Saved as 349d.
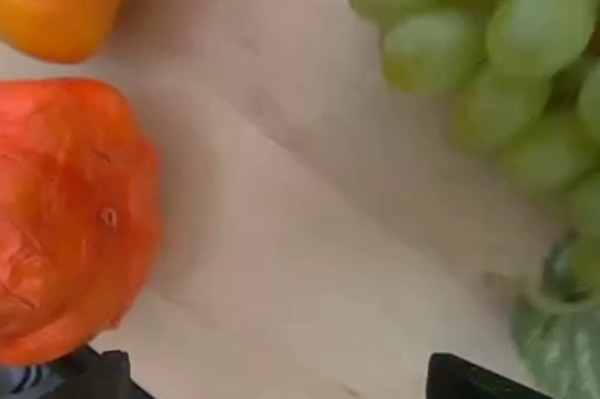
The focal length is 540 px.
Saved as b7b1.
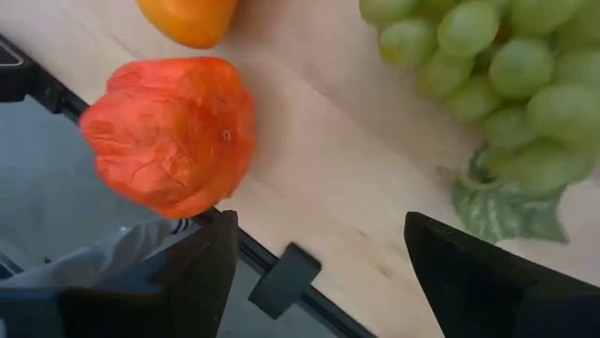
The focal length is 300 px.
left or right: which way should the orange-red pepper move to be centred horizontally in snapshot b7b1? right
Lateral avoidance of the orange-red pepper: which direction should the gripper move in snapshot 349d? right
